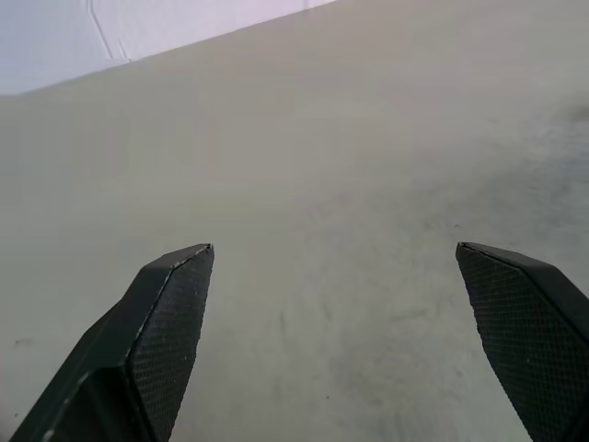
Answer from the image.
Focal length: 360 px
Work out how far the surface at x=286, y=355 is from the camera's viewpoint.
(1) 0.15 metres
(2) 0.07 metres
1
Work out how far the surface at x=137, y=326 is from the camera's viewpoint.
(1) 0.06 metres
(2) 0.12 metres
1
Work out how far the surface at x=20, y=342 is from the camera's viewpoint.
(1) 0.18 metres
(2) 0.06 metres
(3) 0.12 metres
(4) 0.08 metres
1
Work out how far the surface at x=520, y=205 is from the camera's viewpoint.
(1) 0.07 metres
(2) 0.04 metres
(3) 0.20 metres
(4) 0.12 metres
3
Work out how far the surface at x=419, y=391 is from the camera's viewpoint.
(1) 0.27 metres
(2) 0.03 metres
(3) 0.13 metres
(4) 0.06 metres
3
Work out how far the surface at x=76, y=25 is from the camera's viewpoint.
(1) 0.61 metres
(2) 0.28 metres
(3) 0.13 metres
1
